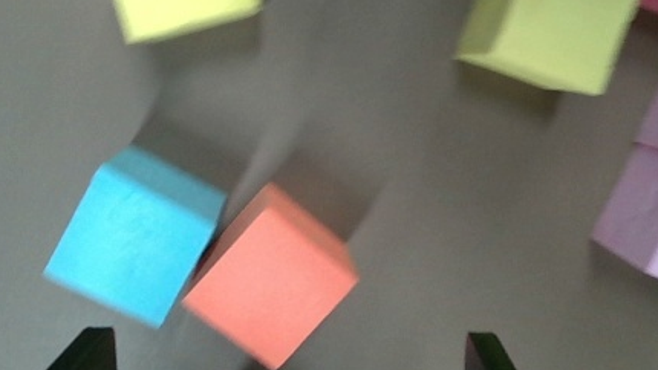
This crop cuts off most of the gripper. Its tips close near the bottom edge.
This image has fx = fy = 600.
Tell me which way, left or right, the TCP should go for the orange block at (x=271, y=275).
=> Left
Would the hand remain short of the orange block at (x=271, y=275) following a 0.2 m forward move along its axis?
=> No
